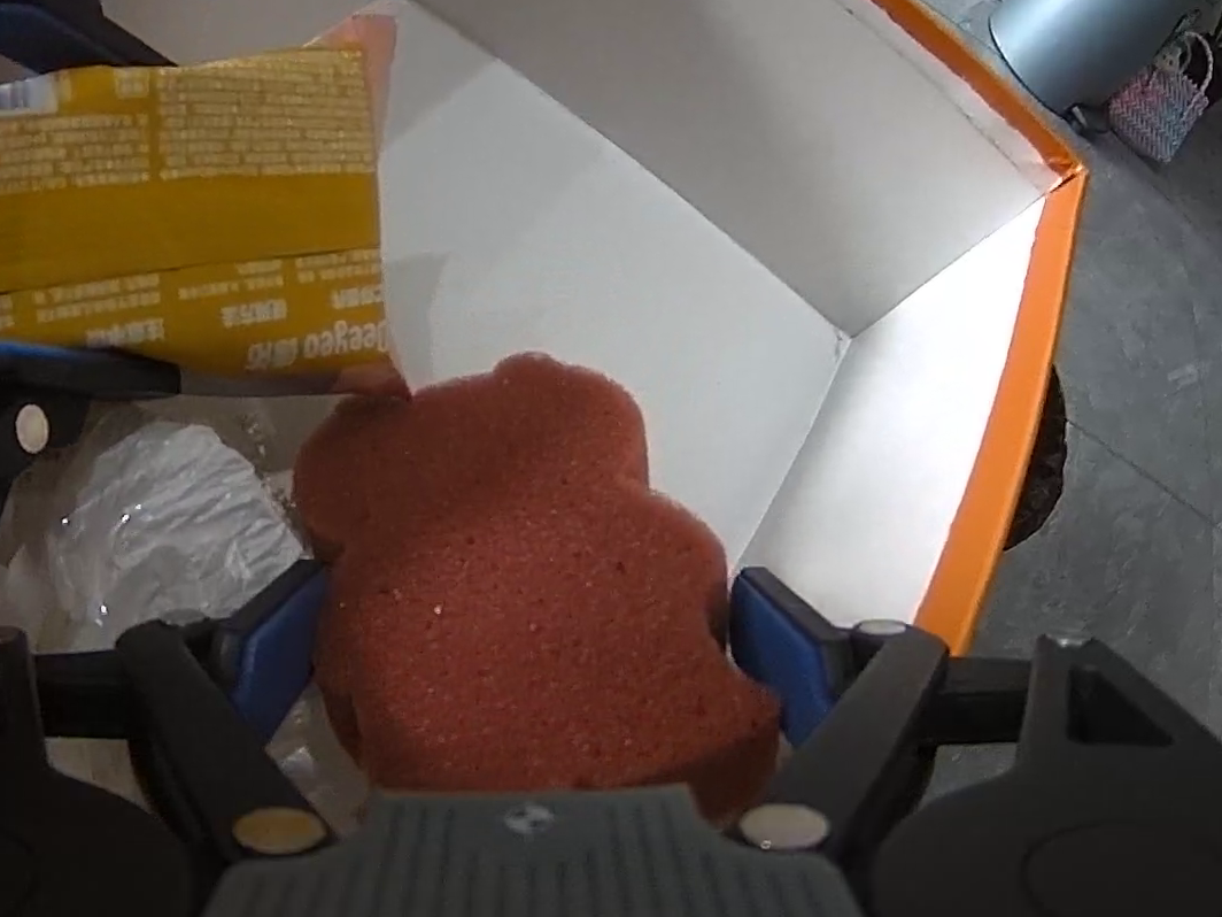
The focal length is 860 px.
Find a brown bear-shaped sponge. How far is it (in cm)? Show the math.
Position in the image: (525, 617)
Edge pixels: (316, 668), (724, 558)
Span in the image = √((724 - 316)² + (668 - 558)²) = 423 px
True span ≈ 6.5 cm
Depth = focal length · true span / span in the image = 860 · 6.5 / 423 = 13.2 cm
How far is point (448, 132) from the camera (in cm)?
26.3
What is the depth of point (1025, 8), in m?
1.155
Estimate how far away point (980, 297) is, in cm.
20.8
